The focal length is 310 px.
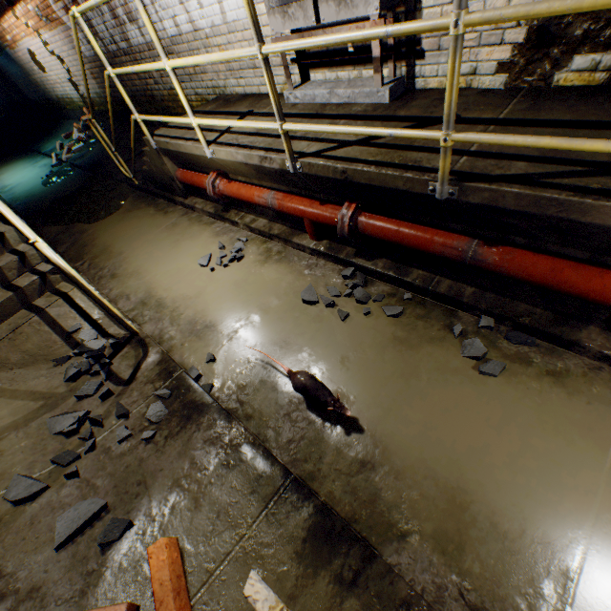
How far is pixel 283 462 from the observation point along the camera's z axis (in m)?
1.95

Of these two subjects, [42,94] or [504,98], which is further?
[42,94]

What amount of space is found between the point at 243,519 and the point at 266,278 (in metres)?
2.08

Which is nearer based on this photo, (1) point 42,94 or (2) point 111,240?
(2) point 111,240

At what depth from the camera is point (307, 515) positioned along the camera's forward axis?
1.62 metres

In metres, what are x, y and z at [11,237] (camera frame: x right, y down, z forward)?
(-2.96, -0.69, 3.08)

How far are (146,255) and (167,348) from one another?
1794 mm

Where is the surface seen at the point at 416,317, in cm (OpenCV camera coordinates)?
(88, 9, 241)

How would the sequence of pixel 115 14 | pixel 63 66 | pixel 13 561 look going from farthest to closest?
pixel 63 66 → pixel 115 14 → pixel 13 561

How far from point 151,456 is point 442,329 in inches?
87.1

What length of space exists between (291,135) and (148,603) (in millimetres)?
3374

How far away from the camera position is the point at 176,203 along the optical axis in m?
4.79

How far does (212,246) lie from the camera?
149 inches

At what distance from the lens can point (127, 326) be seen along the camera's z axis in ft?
8.12

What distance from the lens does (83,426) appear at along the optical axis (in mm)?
2236

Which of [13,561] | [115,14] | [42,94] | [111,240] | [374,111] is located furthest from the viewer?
[42,94]

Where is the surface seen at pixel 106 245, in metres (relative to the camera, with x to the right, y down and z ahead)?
(-2.92, -0.88, 4.48)

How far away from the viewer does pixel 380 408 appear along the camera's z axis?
2.02 meters

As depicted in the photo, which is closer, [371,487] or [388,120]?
[371,487]

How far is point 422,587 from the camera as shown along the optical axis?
144 centimetres

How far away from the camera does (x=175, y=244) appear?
4031 millimetres

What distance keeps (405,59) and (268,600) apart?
3937mm

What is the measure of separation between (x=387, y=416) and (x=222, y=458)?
1.08 meters
